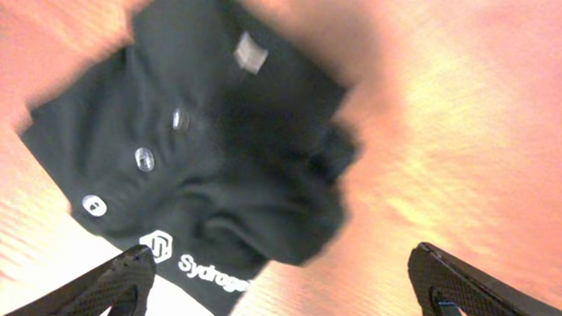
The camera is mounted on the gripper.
**How far forward of the tool tip is the fabric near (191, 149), along the tool axis?**
Around 0.158 meters.

**The fabric left of the gripper? Answer yes or no.**
Yes.

**How far does the hand need to go straight ahead to be even with the small button near (94, 205)?**
Around 0.125 meters.

**how far in front of the tool tip is the logo near (156, 240), along the approach**
Around 0.118 meters.

**How far do I shift left or right to line up with the small button near (94, 205)?**
Left by 0.158 meters.

